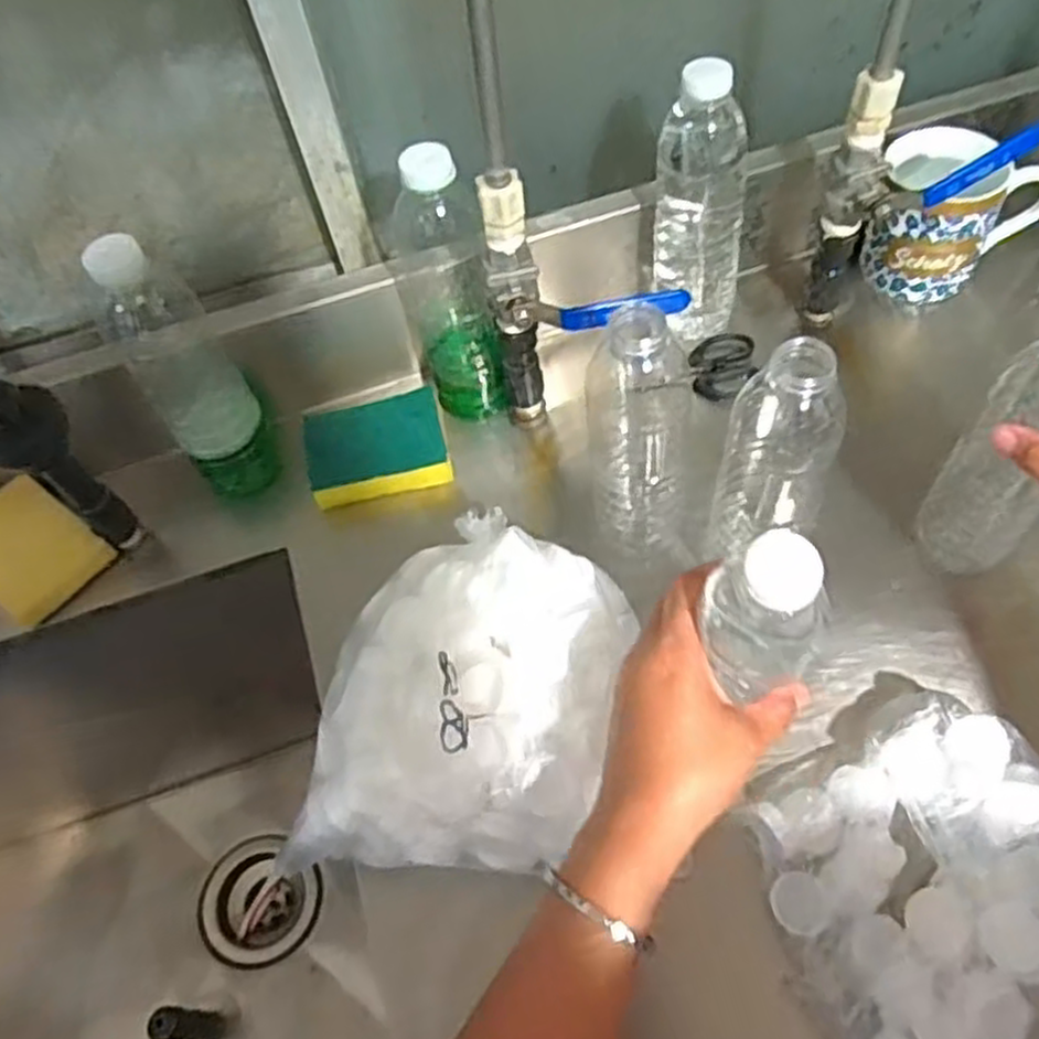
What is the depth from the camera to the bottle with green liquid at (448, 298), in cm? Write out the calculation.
Edges: (420, 142), (463, 421)
Real size parallel to the image plane ~ 19.6 cm
Size in pixels = sqrt((463 - 420)**2 + (421 - 142)**2) = 282 px
Focal length ~ 850 px
Depth = focal length * real size / size in pixels = 850 * 19.6 / 282 = 59.1 cm
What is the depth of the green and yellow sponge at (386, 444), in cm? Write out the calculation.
Edges: (305, 458), (442, 428)
Real size parallel to the image plane ~ 10.3 cm
Size in pixels = sqrt((442 - 305)**2 + (458 - 428)**2) = 140 px
Depth = focal length * real size / size in pixels = 850 * 10.3 / 140 = 62.5 cm
